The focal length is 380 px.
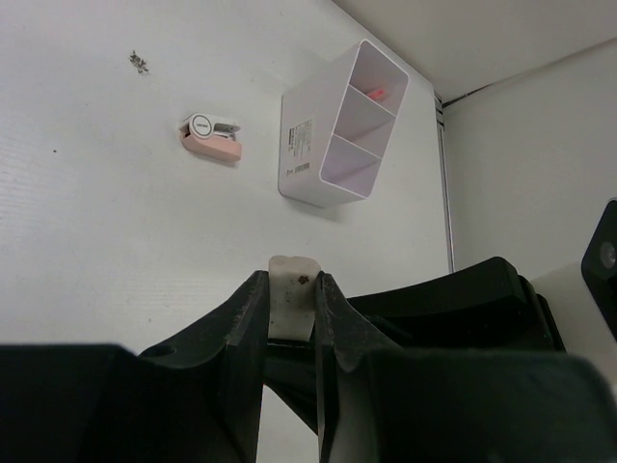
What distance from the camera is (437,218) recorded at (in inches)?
29.12

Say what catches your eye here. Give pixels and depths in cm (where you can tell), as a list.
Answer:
- white three-compartment box (342, 130)
- cream block (293, 298): 14.1 cm

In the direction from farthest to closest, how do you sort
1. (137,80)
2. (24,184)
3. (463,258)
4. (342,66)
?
(463,258) → (342,66) → (137,80) → (24,184)

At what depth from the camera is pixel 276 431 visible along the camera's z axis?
0.405 meters

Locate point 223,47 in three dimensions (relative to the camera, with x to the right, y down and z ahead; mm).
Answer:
(-95, -221, 436)

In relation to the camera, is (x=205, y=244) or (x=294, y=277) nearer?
(x=294, y=277)

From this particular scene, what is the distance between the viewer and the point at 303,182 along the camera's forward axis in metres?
0.432

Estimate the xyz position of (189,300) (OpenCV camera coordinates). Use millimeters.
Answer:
(-110, 60, 360)

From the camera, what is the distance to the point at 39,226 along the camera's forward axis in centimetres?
28.4

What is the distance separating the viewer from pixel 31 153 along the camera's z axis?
0.288m

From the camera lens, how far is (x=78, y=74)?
32.1 cm

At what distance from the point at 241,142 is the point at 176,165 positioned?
90 millimetres

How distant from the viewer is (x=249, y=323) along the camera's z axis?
0.092m

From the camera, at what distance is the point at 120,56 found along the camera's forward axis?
0.350 metres

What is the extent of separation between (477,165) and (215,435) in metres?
0.893

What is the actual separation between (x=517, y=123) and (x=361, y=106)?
521 millimetres

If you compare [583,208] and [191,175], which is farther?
[583,208]

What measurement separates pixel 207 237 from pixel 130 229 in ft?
0.251
